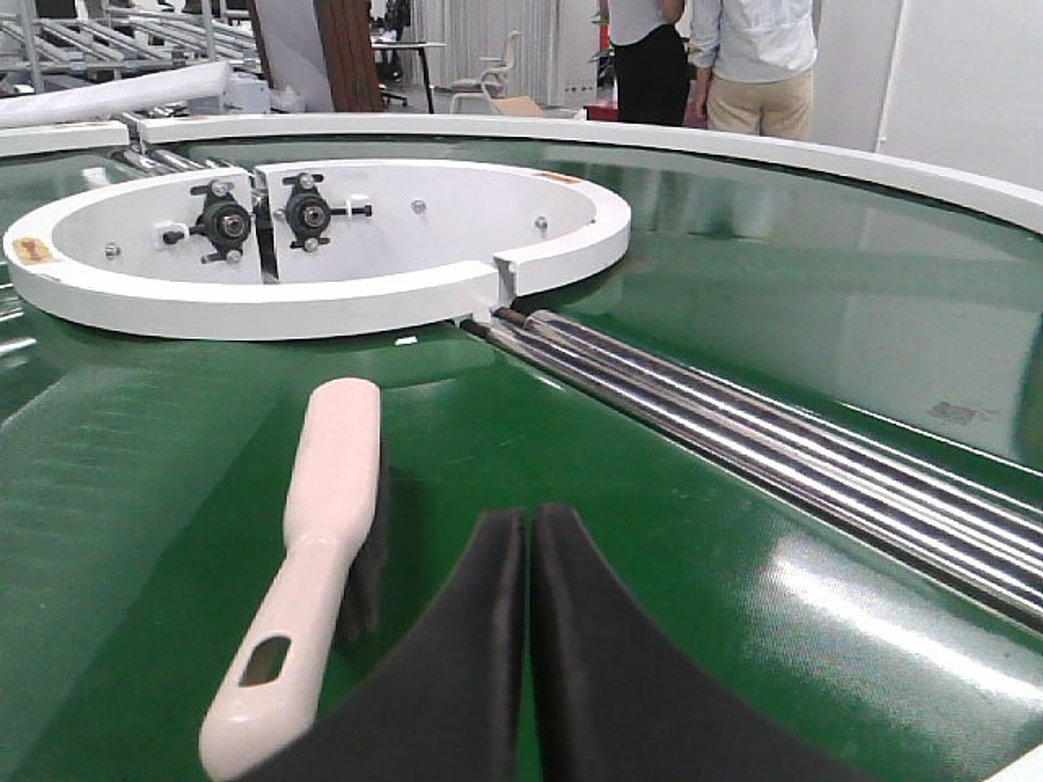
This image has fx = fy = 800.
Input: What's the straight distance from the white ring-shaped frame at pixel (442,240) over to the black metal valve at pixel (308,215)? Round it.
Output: 0.18 m.
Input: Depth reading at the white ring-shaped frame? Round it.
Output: 1.14 m.
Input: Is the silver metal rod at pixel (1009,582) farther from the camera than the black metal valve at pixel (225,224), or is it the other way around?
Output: The black metal valve.
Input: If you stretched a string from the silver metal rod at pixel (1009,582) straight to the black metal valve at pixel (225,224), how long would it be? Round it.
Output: 0.92 m.
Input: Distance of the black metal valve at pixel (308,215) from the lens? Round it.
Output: 1.10 m.
